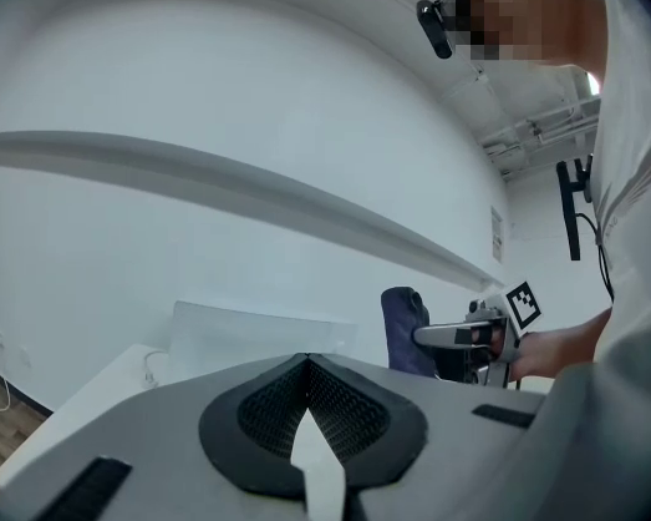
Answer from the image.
Tell me how far into the scene the spot at pixel [179, 320] sits, measured from the camera.
(A) 449 mm
(B) 695 mm
(C) 291 mm
C
Range to the spot at pixel [425, 168]?
(A) 1106 mm
(B) 1817 mm
A
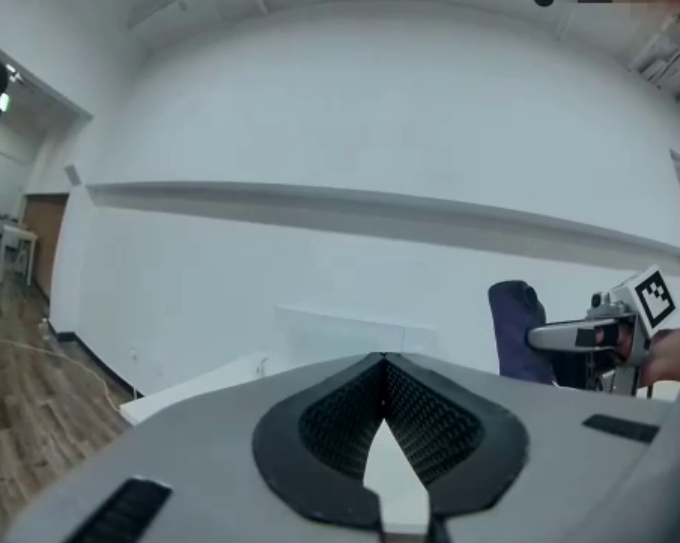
Tell me how far into the scene the spot at pixel [173, 274] sits, measured from the camera.
(A) 2308 mm
(B) 1288 mm
(C) 719 mm
(D) 4135 mm
B
Range to the spot at pixel [312, 361]?
(A) 316 mm
(B) 614 mm
(C) 163 mm
(D) 1192 mm
B
